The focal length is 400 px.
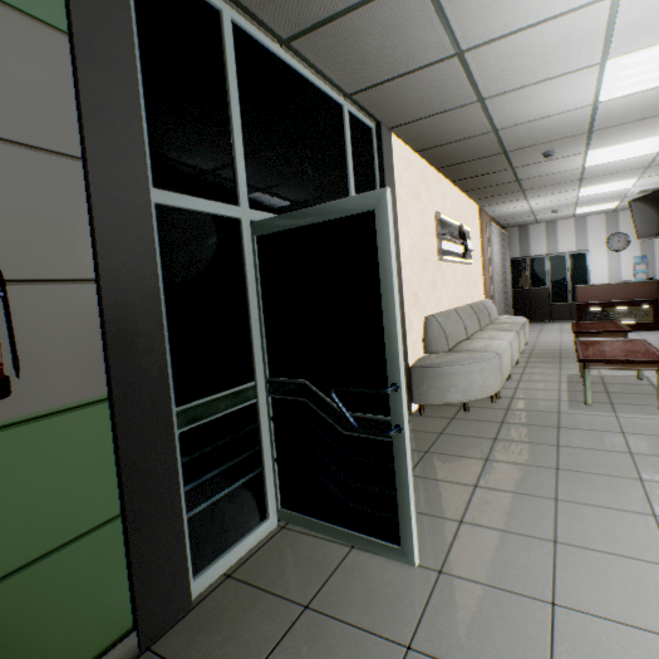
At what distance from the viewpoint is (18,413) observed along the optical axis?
1.38 meters

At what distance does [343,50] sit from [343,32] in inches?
8.6

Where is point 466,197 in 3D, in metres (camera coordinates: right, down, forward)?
(2.83, -2.76, 8.40)

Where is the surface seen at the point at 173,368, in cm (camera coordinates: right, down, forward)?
(-79, 19, 200)

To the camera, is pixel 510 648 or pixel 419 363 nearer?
pixel 510 648

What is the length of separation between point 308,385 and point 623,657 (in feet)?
5.72

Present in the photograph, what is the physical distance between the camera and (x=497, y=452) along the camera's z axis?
3565 mm

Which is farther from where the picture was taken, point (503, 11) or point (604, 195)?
point (604, 195)

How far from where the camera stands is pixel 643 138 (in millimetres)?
5755

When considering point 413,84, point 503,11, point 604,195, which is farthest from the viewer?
point 604,195

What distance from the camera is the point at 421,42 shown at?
2.96m

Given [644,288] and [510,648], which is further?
[644,288]

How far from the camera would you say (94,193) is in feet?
5.27

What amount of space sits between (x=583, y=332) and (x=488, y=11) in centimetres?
565

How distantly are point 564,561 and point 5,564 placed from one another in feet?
8.12

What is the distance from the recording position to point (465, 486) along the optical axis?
3.01m

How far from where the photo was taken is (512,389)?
18.2 feet

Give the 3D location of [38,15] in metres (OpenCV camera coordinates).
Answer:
(-1.12, -1.20, 1.45)

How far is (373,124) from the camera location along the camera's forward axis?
431 cm

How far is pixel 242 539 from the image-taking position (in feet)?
7.84

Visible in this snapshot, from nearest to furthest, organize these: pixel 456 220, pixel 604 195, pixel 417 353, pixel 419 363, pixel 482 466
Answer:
1. pixel 482 466
2. pixel 419 363
3. pixel 417 353
4. pixel 456 220
5. pixel 604 195

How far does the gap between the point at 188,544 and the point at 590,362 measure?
4426mm

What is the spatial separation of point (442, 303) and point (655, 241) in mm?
9967
